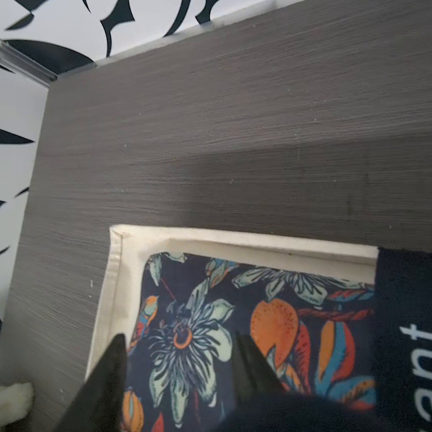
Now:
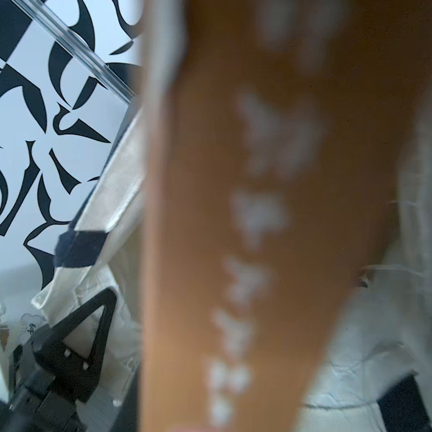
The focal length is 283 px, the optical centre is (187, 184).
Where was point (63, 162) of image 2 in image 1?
out of view
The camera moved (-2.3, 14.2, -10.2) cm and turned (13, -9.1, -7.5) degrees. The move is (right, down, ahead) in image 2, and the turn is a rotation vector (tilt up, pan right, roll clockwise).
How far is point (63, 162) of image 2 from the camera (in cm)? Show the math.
Match in image 1: out of view, so can't triangulate
Estimated depth ≈ 73.2 cm
